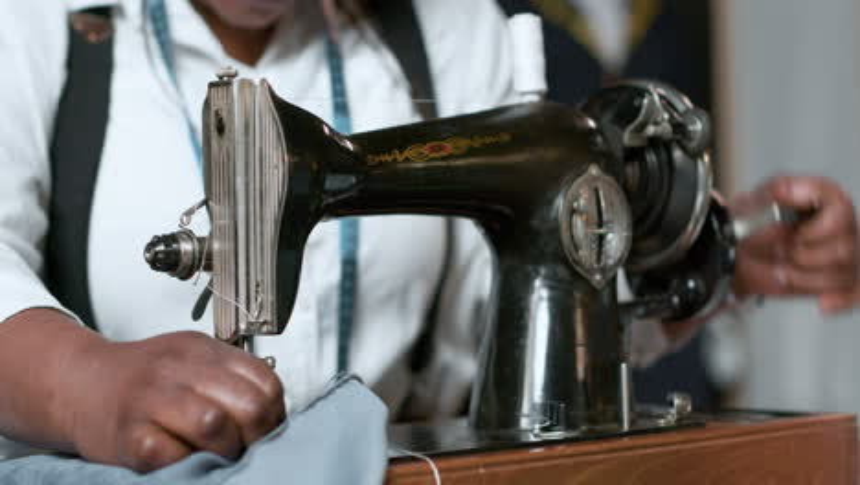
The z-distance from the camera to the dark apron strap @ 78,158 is 47.1 inches.
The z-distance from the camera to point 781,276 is 55.8 inches.
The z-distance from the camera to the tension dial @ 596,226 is 45.6 inches.
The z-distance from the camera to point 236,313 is 39.8 inches.
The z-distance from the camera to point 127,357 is 37.8 inches.
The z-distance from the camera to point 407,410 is 53.9 inches.
